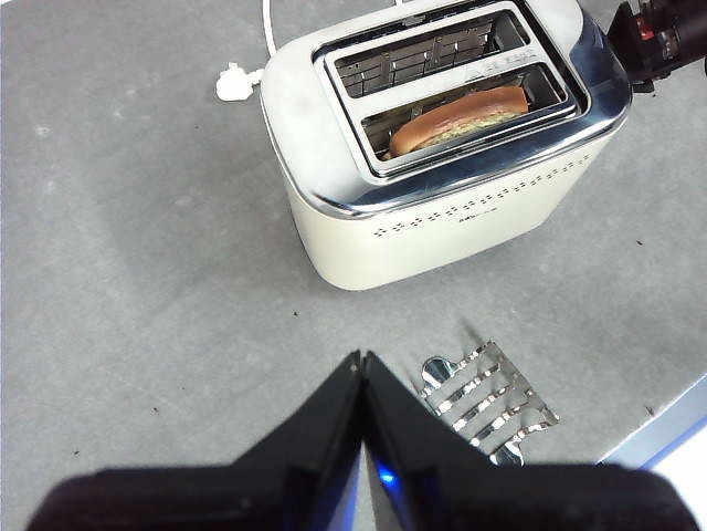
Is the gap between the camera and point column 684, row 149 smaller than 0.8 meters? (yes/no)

Yes

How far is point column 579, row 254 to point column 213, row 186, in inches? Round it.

~15 inches

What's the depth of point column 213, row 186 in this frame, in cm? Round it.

About 53 centimeters from the camera.

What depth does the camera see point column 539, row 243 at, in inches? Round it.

About 20 inches.

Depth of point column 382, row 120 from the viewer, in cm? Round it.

It's 35 centimeters away.

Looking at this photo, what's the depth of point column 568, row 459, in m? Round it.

Somewhere near 0.44 meters.

